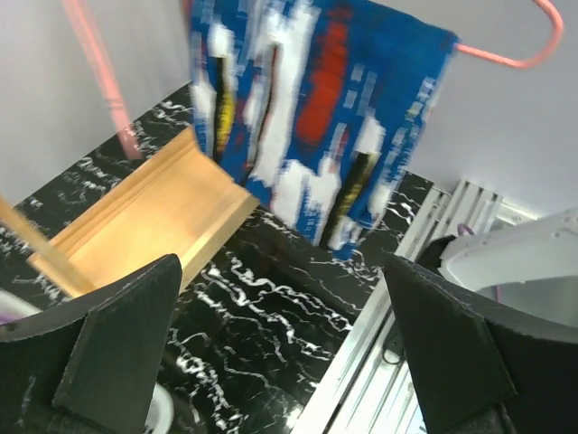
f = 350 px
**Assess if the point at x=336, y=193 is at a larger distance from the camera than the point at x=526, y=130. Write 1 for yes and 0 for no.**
0

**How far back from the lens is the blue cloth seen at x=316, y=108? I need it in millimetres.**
Approximately 301 mm

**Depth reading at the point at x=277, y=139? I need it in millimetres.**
Approximately 343 mm

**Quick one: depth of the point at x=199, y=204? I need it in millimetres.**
Approximately 715 mm

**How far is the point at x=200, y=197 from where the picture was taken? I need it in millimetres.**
Approximately 726 mm

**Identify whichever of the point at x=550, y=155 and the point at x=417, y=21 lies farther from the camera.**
The point at x=550, y=155

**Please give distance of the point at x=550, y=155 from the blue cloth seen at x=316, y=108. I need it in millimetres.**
Approximately 549 mm

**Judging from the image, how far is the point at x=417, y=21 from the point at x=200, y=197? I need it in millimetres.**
Approximately 562 mm

